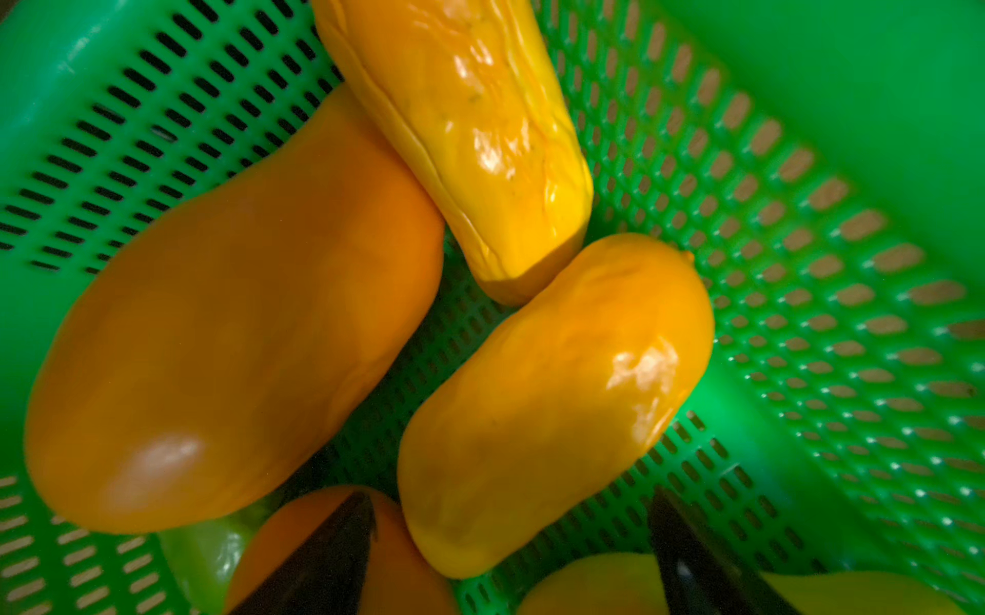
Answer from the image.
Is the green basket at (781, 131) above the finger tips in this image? Yes.
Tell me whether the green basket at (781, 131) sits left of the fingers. No.
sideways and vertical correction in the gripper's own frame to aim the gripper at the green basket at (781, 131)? 5.6 cm right, 8.7 cm up.
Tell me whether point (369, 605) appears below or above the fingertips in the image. Below.
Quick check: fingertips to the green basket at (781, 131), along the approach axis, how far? 1.6 cm.
